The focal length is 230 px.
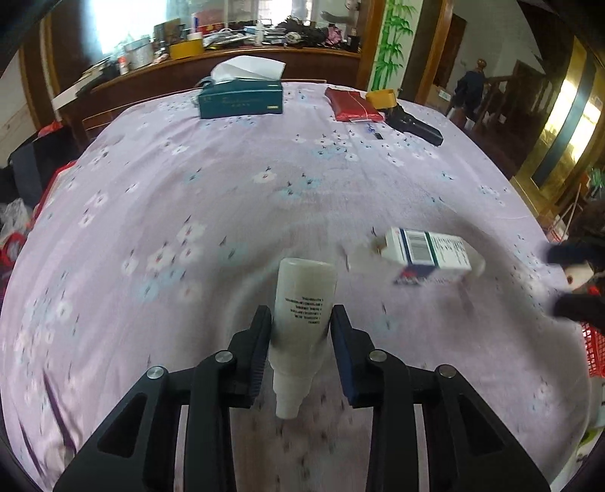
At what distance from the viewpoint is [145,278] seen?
0.549ft

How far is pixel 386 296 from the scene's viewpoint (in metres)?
0.179

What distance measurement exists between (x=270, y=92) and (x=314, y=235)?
27.2cm

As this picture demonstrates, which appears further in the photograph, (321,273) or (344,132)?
(344,132)

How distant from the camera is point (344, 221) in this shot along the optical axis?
0.718ft

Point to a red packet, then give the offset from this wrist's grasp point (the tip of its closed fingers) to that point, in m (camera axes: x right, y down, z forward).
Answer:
[353, 105], offset (0.099, -0.311, 0.238)

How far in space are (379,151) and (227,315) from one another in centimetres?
29.4

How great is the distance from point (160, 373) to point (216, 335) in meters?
0.092

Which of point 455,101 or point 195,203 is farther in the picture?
point 455,101

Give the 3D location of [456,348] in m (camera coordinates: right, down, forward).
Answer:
(0.132, 0.082, 0.153)

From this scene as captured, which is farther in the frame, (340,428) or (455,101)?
(455,101)

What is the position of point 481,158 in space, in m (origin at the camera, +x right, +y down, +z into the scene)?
(0.402, -0.209, 0.370)

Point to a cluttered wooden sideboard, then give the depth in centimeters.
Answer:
[315,64], 54.7 centimeters

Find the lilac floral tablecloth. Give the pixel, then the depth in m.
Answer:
(235, 197), 0.226 m

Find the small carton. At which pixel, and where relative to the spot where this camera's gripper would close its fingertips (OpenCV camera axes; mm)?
(427,253), offset (99, -33, 33)

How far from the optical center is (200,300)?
16.4cm

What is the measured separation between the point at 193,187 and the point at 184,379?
0.713 ft

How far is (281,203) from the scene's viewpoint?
22.6 centimetres

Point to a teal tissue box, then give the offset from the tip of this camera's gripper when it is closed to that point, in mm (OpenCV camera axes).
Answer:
[242, 98], offset (-97, -285, 182)

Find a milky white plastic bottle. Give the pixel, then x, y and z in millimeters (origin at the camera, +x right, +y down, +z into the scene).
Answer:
(302, 302), at (1, 25, 110)

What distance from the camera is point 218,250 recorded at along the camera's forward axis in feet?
0.624

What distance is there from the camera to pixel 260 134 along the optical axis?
0.301 metres

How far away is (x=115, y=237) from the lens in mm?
186
